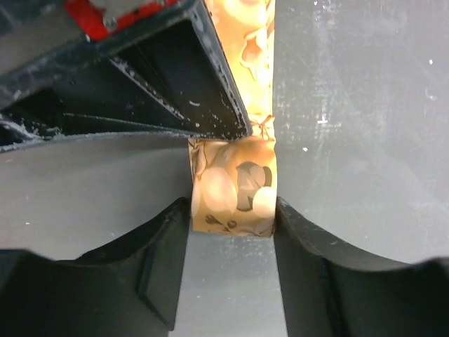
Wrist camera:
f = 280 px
Question: How far does the fabric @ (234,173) sit to either side of the jaws in mm? Roughly is fine.
Answer: Right by 2 millimetres.

